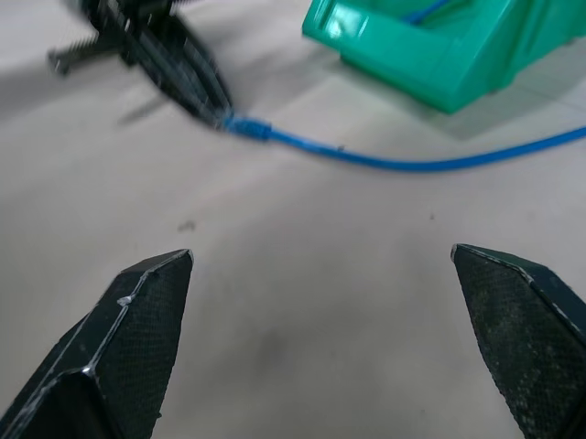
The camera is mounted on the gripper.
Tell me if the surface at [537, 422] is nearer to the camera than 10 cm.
yes
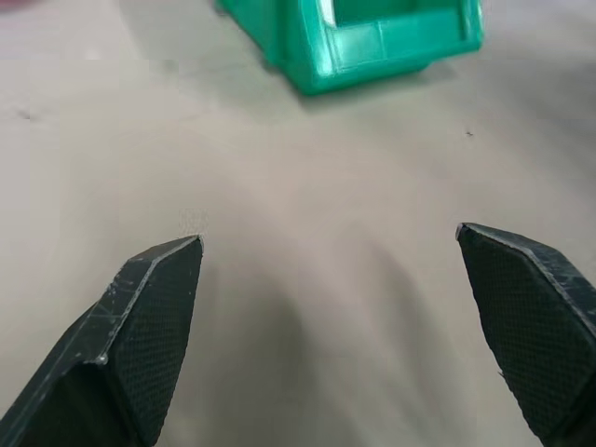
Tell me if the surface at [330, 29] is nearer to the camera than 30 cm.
yes
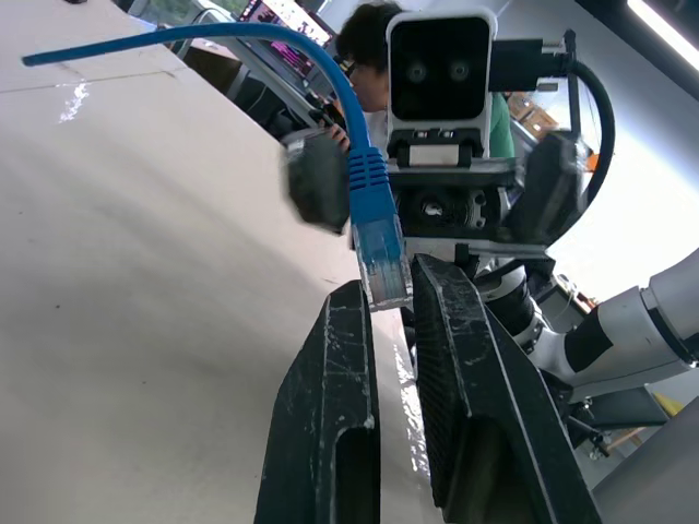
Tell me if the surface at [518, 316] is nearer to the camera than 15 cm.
no
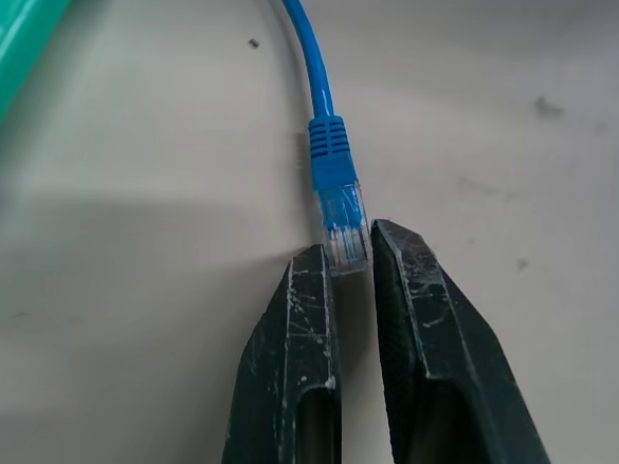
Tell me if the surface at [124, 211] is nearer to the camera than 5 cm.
no
